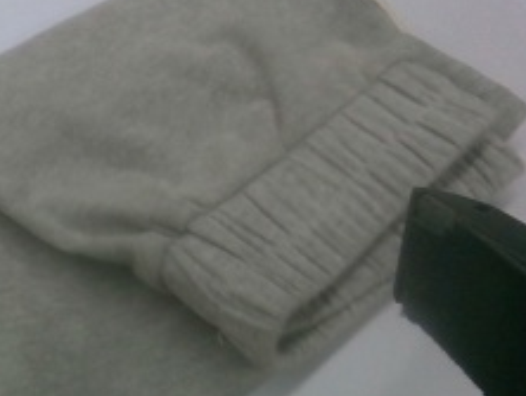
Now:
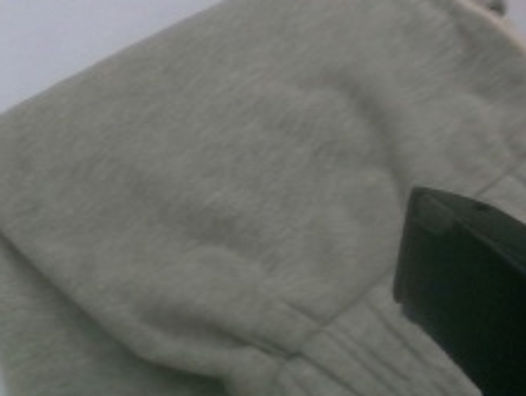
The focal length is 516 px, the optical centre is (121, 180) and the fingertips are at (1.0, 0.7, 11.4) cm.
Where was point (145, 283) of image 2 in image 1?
[68, 198]
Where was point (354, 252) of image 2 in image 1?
[238, 160]
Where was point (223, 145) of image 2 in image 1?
[138, 92]
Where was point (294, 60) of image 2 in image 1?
[199, 23]
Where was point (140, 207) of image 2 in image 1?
[68, 145]
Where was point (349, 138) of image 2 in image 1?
[240, 79]
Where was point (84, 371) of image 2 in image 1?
[19, 272]
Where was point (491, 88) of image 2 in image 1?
[355, 35]
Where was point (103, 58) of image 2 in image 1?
[38, 31]
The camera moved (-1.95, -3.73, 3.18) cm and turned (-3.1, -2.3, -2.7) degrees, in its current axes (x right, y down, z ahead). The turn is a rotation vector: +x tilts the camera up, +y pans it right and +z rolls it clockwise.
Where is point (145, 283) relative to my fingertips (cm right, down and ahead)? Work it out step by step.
Same point in image 1: (68, 198)
Lens distortion: small
Without the rotation = (68, 198) rotated by (3.1, 2.3, 2.7) degrees = (89, 168)
Shift in y = 168 - 283 = -115 px
Pixels from centre = 168 - 180 = -12 px
Depth = (focal length * move down - pixels from centre * move ahead) / shift = (516 * (-3.73) - (-12) * 3.18) / (-115) = (-1924.68 - (-38.16)) / (-115) = -1886.52 / (-115) = 16.4 cm
Right of the camera = (x - centre x) * depth / focal length = (145 - 121) * 16.4 / 516 = 0.8 cm
Down from the camera = (y - centre y) * depth / focal length = (283 - 180) * 16.4 / 516 = 3.3 cm
Offset = (right, down, depth) - fingertips = (0.8, 3.3, 16.4) - (1.0, 0.7, 11.4) = (-0.2, 2.6, 5.0) cm
Between the fingers? no
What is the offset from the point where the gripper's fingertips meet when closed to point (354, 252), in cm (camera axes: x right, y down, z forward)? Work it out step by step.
Same point in image 1: (238, 160)
Lens distortion: small
Without the rotation = (238, 160) rotated by (3.1, 2.3, 2.7) degrees = (262, 138)
Shift in y = 138 - 252 = -114 px
Pixels from centre = 138 - 180 = -42 px
Depth = (focal length * move down - pixels from centre * move ahead) / shift = (516 * (-3.73) - (-42) * 3.18) / (-114) = (-1924.68 - (-133.56)) / (-114) = -1791.12 / (-114) = 15.7 cm
Right of the camera = (x - centre x) * depth / focal length = (354 - 121) * 15.7 / 516 = 7.1 cm
Down from the camera = (y - centre y) * depth / focal length = (252 - 180) * 15.7 / 516 = 2.2 cm
Offset = (right, down, depth) - fingertips = (7.1, 2.2, 15.7) - (1.0, 0.7, 11.4) = (6.1, 1.5, 4.3) cm
Between the fingers? no
